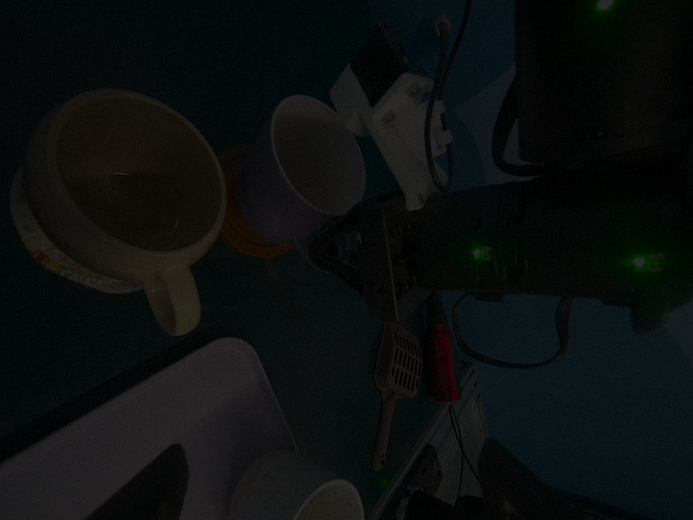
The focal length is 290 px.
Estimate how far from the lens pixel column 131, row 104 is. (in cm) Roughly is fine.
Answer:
17 cm
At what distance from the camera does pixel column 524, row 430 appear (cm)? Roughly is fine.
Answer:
60 cm
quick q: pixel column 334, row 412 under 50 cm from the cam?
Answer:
yes
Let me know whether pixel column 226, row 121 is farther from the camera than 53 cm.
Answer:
no
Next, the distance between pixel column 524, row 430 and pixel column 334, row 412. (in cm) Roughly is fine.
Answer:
48 cm
